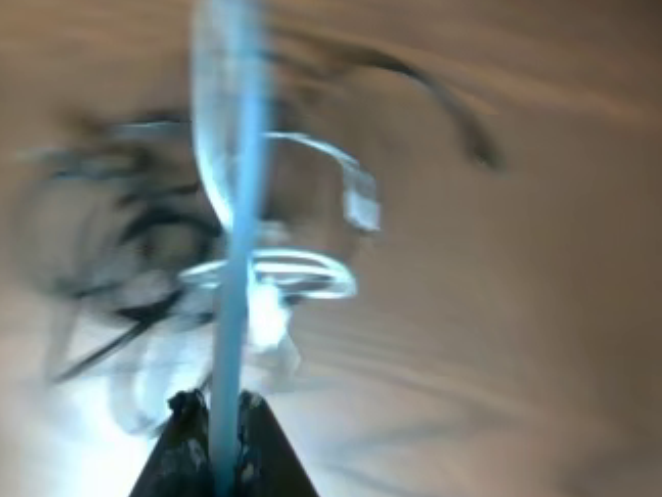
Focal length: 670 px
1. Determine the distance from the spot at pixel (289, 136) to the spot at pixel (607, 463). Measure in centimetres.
27
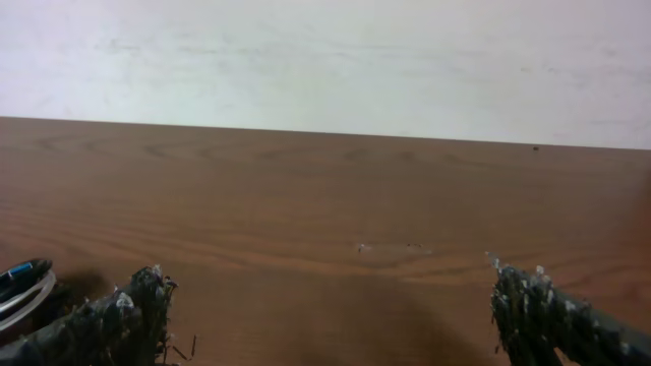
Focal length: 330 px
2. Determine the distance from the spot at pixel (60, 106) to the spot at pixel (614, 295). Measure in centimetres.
90
